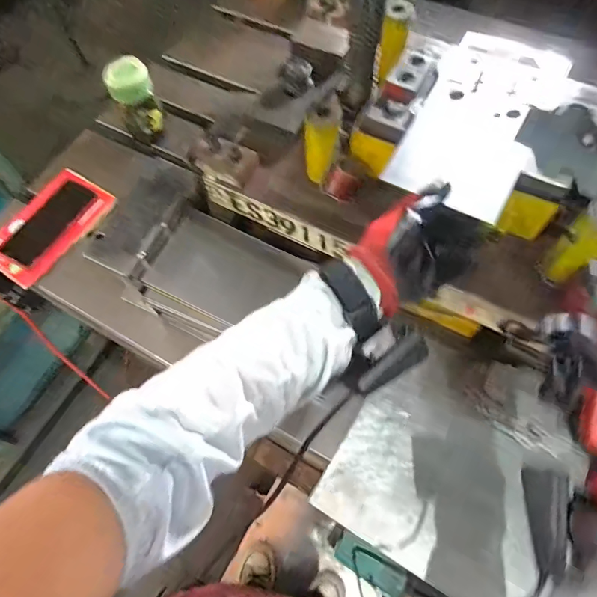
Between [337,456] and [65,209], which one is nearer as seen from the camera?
[337,456]

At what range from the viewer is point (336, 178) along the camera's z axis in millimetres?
524

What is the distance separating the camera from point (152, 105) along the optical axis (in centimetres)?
71.5

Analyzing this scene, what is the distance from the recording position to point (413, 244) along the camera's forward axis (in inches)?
14.59

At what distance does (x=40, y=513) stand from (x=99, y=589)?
5.2cm

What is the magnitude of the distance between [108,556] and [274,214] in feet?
1.37

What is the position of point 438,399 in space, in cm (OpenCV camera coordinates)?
(17.7, 12.8, 54.8)

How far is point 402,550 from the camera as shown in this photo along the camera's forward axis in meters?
0.49

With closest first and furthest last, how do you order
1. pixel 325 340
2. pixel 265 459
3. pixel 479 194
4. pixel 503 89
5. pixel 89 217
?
pixel 325 340, pixel 479 194, pixel 503 89, pixel 89 217, pixel 265 459

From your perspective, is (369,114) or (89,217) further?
(89,217)

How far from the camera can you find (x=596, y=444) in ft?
0.91

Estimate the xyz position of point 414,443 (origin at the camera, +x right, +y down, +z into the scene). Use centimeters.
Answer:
(14.3, 17.9, 53.3)

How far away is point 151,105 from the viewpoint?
2.337ft

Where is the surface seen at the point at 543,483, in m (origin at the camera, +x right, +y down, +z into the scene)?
(0.166, 0.126, 0.293)

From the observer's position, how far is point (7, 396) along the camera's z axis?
1245mm

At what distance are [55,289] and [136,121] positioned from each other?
30.9cm

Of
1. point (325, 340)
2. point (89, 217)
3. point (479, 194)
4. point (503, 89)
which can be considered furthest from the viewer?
point (89, 217)

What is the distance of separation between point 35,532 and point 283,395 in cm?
16.3

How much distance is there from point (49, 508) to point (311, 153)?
43.4 centimetres

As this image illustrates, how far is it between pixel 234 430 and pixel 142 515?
2.80 inches

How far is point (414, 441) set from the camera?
534 mm

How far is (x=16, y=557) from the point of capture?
0.19 m

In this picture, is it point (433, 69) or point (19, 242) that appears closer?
point (433, 69)
